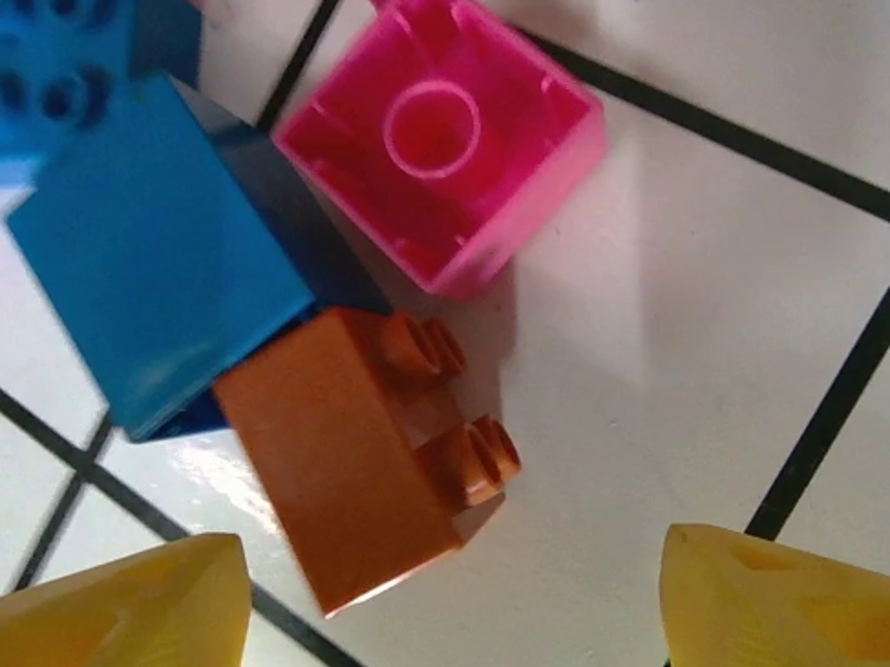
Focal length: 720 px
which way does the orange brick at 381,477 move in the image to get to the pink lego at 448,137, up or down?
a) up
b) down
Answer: a) up
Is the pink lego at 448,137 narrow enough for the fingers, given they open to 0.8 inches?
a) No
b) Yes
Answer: a) No
